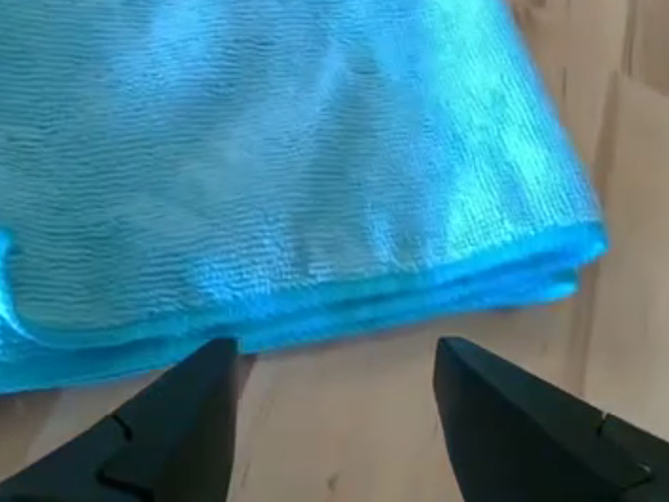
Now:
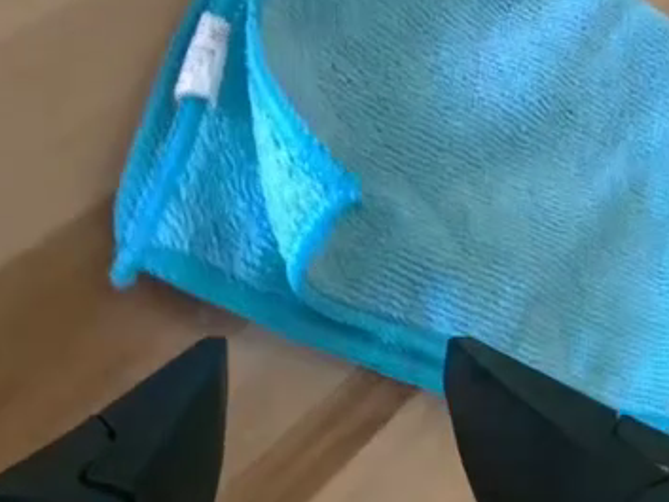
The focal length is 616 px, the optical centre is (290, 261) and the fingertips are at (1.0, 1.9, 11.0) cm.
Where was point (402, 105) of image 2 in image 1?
[96, 130]
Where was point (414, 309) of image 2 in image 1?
[187, 294]
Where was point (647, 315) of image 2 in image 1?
[433, 170]
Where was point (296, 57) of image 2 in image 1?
out of view
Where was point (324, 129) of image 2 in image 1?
[17, 194]
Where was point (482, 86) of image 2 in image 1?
[163, 71]
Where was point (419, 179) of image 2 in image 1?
[145, 181]
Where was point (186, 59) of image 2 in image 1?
out of view
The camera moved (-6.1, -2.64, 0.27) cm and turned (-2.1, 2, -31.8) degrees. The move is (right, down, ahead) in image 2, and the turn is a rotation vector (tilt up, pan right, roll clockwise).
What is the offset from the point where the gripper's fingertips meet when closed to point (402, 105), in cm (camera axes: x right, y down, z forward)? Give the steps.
Match in image 1: (96, 130)
Lens distortion: small
Corrected for the turn = (96, 130) rotated by (2.1, -2, 31.8) degrees = (178, 15)
Shift in x = 178 − 402 = -224 px
Pixels from centre = 178 − 290 = -112 px
Depth = (focal length × move right − pixels from centre × move ahead) ÷ shift = (616 × (-6.1) − (-112) × 0.27) ÷ (-224) = (-3757.6 − (-30.24)) ÷ (-224) = -3727.36 ÷ (-224) = 16.6 cm
Right of the camera = (x − centre x) × depth ÷ focal length = (402 − 290) × 16.6 ÷ 616 = 3.0 cm
Down from the camera = (y − centre y) × depth ÷ focal length = (105 − 261) × 16.6 ÷ 616 = -4.2 cm
From the fingertips = (right, down, depth) − fingertips = (3.0, -4.2, 16.6) − (1.0, 1.9, 11.0) = (2.0, -6.1, 5.6) cm
Between the fingers? no
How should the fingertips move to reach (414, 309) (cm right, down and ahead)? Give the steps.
Match in image 1: (187, 294)
Lens distortion: small
Corrected for the turn = (187, 294) rotated by (2.1, -2, 31.8) degrees = (170, 207)
Shift in x = 170 − 414 = -244 px
Pixels from centre = 170 − 290 = -120 px
Depth = (focal length × move right − pixels from centre × move ahead) ÷ shift = (616 × (-6.1) − (-120) × 0.27) ÷ (-244) = (-3757.6 − (-32.4)) ÷ (-244) = -3725.2 ÷ (-244) = 15.3 cm
Right of the camera = (x − centre x) × depth ÷ focal length = (414 − 290) × 15.3 ÷ 616 = 3.1 cm
Down from the camera = (y − centre y) × depth ÷ focal length = (309 − 261) × 15.3 ÷ 616 = 1.2 cm
From the fingertips = (right, down, depth) − fingertips = (3.1, 1.2, 15.3) − (1.0, 1.9, 11.0) = (2.1, -0.7, 4.3) cm
Between the fingers? no
